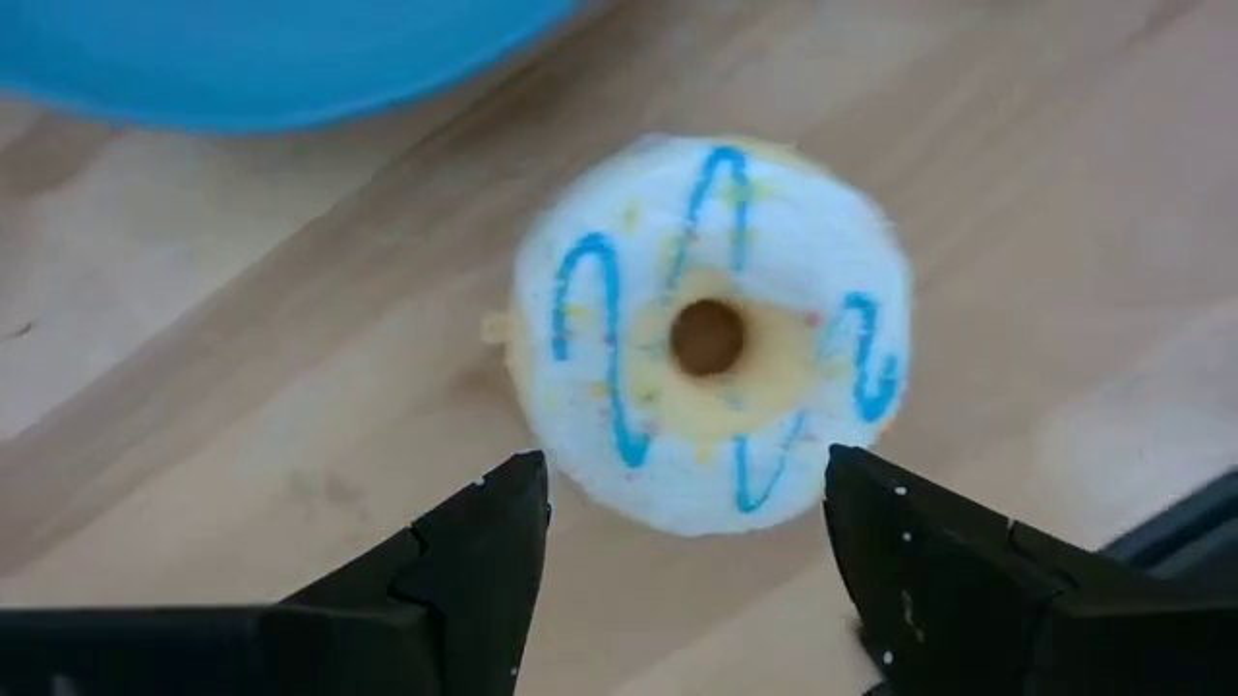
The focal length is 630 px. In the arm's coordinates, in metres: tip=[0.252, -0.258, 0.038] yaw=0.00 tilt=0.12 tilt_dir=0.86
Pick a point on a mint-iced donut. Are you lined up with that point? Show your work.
Mint-iced donut: pixel (710, 316)
Going straight down, the gripper lands at: (668, 431)
Error right in the picture ≈ 0.010 m
Error up in the picture ≈ 0.022 m
Picture right, in the arm's axes = (cos(yaw), sin(yaw)) = (cos(0.00), sin(0.00)) = (1.000, 0.000)
Picture up, in the arm's axes = (-sin(yaw), cos(yaw)) = (0.000, 1.000)
Move = error right × picture right + error up × picture up = 0.010 × (1.000, 0.000) + 0.022 × (0.000, 1.000) = (0.010, 0.022) m
New position = tip + move = (0.252, -0.258) + (0.010, 0.022) = (0.262, -0.236) m
Length of the move = √(0.010² + 0.022²) = 0.024 m
Lined up (within 0.02 m)? 0.024 ≥ 0.02, so no
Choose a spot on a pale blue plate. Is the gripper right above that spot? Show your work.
Pale blue plate: pixel (235, 66)
Going straight down, the gripper lands at: (668, 431)
Error right in the picture ≈ -0.084 m
Error up in the picture ≈ 0.072 m
Picture right, in the arm's axes = (cos(yaw), sin(yaw)) = (cos(0.00), sin(0.00)) = (1.000, 0.000)
Picture up, in the arm's axes = (-sin(yaw), cos(yaw)) = (0.000, 1.000)
Move = error right × picture right + error up × picture up = -0.084 × (1.000, 0.000) + 0.072 × (0.000, 1.000) = (-0.084, 0.072) m
New position = tip + move = (0.252, -0.258) + (-0.084, 0.072) = (0.168, -0.186) m
Length of the move = √((-0.084)² + 0.072²) = 0.111 m
Lined up (within 0.02 m)? 0.111 ≥ 0.02, so no
